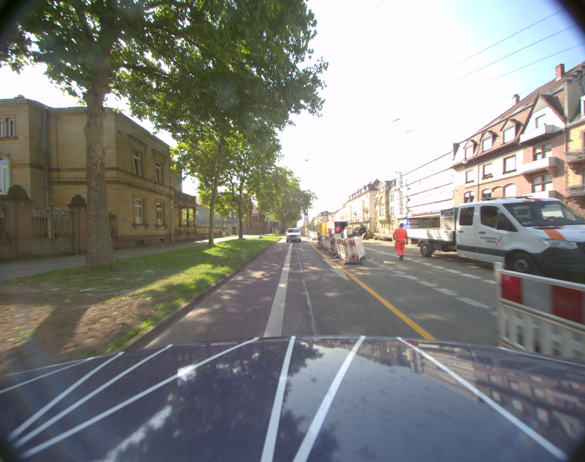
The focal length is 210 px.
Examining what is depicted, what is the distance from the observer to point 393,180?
64.1 meters

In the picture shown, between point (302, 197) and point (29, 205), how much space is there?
49343 mm

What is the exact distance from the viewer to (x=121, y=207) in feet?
47.8

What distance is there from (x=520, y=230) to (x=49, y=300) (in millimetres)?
11546

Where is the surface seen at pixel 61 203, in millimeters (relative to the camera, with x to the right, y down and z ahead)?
(-15956, -2034, 14109)

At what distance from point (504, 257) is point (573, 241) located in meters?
1.36

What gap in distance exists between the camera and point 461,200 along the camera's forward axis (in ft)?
112

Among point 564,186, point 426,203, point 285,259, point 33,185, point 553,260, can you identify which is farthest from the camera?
point 426,203

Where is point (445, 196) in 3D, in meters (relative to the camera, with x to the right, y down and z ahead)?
(27.92, -6.68, 37.70)

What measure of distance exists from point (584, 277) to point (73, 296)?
456 inches

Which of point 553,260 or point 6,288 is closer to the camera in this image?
point 553,260

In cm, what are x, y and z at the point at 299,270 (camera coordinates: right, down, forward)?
(23, 154, 861)

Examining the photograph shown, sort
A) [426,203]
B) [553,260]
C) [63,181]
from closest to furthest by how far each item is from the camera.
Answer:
[553,260]
[63,181]
[426,203]

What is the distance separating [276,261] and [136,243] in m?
12.1

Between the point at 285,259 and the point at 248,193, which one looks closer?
the point at 285,259

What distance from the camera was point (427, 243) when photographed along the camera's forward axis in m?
9.35

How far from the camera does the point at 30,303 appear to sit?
4.35 meters

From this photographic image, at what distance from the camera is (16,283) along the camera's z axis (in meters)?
5.76

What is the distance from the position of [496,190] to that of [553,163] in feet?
21.9

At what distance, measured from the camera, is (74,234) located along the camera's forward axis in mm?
11486

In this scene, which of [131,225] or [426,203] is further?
[426,203]

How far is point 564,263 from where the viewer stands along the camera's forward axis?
4609 mm

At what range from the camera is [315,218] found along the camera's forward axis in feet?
54.4
